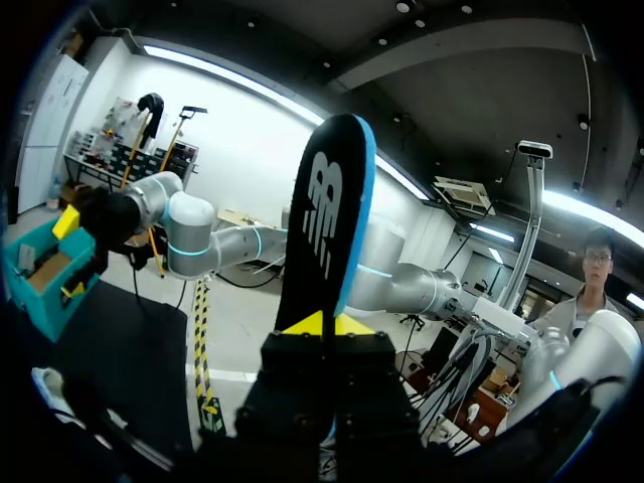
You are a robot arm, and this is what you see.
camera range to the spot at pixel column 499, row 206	3.5 meters
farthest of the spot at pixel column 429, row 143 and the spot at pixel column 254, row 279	the spot at pixel column 429, row 143
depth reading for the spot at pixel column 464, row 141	2.9 meters
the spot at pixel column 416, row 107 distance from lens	2.8 meters
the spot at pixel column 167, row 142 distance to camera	2.1 meters
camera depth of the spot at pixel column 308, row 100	2.6 meters
